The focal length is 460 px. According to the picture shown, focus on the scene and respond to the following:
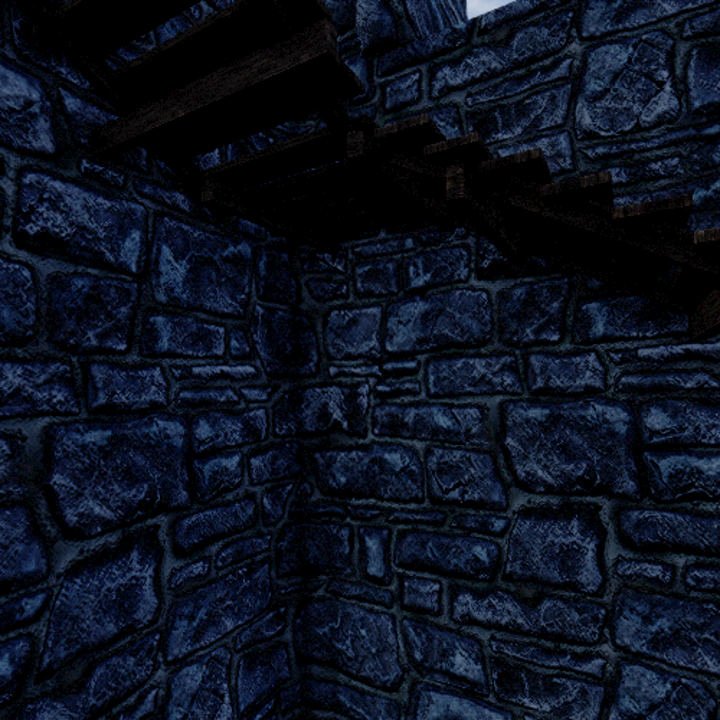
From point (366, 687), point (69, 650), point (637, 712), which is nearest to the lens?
point (69, 650)

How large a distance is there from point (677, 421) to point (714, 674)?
188cm

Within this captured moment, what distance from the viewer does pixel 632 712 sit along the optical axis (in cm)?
351

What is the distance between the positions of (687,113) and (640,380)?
2.12 meters

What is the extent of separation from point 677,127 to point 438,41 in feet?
7.99

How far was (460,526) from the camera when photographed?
14.1 ft

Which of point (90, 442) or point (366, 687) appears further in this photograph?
point (366, 687)

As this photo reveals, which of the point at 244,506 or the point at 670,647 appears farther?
the point at 244,506

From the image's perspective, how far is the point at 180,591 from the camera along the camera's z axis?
3.94 m

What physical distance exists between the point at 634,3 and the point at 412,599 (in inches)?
223

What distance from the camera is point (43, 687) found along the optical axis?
3.07 m

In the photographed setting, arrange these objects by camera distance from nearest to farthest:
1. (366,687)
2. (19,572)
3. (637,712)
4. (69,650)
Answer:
(19,572) < (69,650) < (637,712) < (366,687)

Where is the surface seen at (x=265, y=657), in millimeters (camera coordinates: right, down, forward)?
(-939, 3012, 4720)

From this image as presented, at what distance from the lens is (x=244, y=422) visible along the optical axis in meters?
4.65

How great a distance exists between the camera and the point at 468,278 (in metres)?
4.33

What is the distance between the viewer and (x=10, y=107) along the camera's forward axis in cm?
312

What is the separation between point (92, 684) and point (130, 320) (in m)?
2.59

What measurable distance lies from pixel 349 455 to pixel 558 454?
84.0 inches

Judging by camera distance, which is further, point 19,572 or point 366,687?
point 366,687

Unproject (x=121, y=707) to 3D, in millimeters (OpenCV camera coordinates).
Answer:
(-1726, 2541, 3475)

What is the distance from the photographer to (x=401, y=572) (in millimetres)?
4600

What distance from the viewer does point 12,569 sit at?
9.73 feet

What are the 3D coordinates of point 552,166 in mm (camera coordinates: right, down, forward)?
(1702, -1705, 3963)
